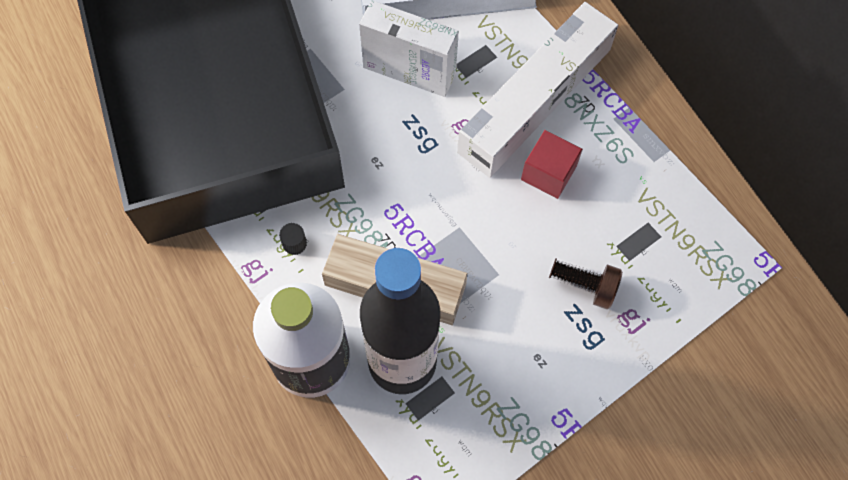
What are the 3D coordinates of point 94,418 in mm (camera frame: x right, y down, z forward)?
(-280, 152, 820)

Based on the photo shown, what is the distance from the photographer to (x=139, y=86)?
3.069ft

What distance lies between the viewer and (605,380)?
2.735 ft

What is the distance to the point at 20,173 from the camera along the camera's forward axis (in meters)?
0.905

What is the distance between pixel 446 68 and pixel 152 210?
29.3cm

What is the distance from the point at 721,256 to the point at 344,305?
345 mm

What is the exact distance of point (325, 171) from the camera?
0.858m

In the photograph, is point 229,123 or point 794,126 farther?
point 794,126

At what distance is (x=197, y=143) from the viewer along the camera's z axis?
913 mm

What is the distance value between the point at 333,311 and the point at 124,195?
21.8 centimetres

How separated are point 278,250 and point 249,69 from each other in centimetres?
19.3

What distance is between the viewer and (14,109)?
0.930m

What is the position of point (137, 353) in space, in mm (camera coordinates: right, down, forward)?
(-250, 99, 841)

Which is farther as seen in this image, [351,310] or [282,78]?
[282,78]

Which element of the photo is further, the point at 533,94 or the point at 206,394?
the point at 533,94

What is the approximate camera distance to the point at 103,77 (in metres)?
0.878

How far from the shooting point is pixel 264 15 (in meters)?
0.967
